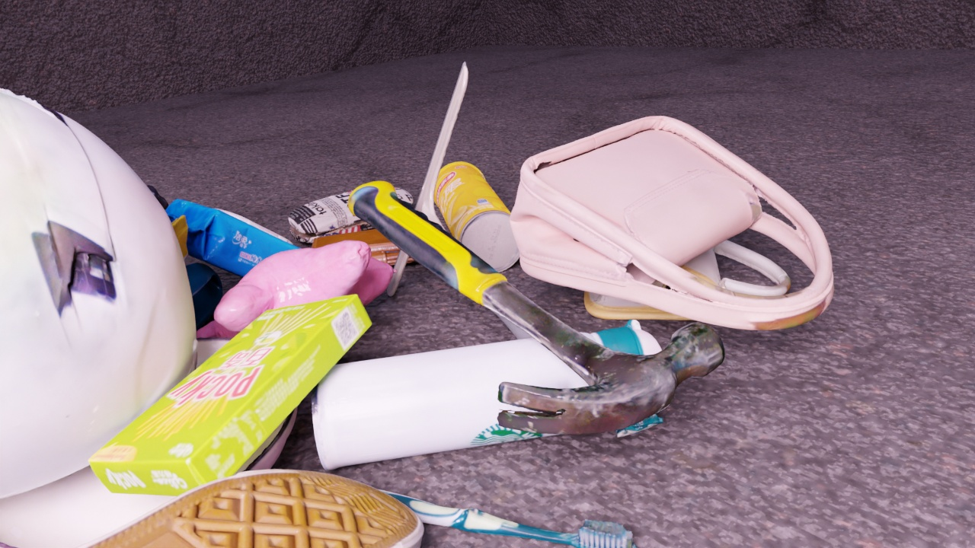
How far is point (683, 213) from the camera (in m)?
0.504
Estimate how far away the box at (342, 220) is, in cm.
87.3
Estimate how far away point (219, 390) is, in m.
0.401
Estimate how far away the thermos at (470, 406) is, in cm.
45.3
